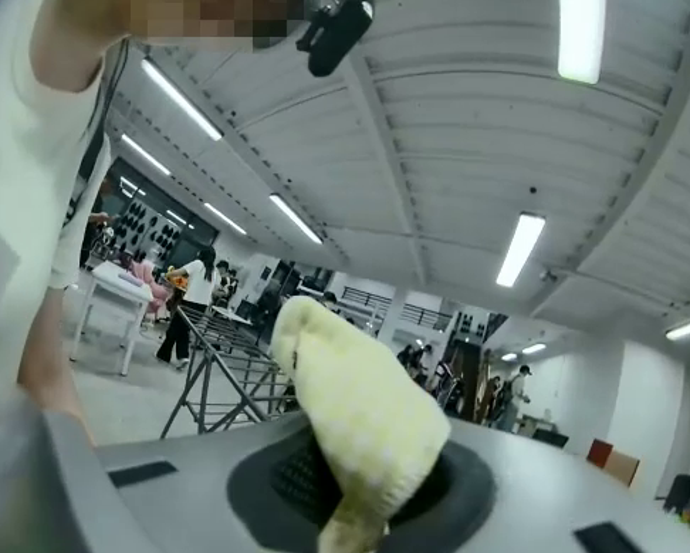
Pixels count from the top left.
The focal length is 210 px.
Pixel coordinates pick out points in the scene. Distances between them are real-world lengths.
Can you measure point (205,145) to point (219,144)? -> 0.4 meters
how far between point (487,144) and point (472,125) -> 0.2 meters
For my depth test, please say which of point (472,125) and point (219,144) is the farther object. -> Point (219,144)
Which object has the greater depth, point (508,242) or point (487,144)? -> Point (508,242)
